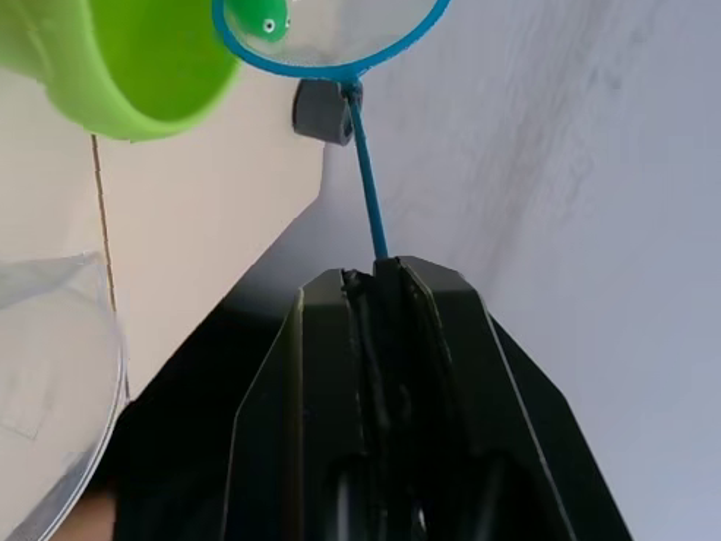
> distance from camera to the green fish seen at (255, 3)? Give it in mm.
approx. 166 millimetres
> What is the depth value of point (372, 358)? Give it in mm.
approx. 74 millimetres
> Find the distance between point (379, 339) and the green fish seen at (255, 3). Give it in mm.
approx. 129 millimetres
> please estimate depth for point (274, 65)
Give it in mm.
approx. 166 millimetres
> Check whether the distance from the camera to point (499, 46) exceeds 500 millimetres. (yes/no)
yes
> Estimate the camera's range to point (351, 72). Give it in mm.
approx. 168 millimetres
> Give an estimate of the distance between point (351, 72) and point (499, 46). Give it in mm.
approx. 482 millimetres
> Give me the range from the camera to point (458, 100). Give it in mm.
approx. 638 millimetres
